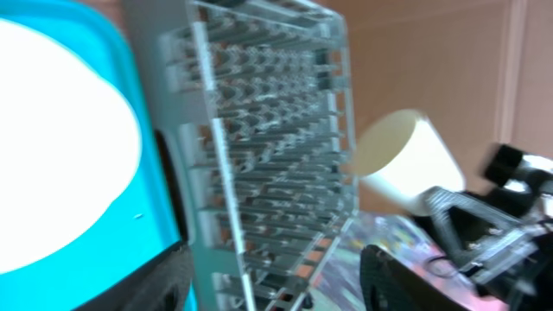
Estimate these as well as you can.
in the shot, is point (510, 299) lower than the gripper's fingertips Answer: yes
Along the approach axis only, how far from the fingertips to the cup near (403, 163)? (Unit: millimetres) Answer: 134 mm
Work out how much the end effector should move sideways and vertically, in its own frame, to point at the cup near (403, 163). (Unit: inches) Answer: right: 4.1 in / down: 1.4 in
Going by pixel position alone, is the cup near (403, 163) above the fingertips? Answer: yes
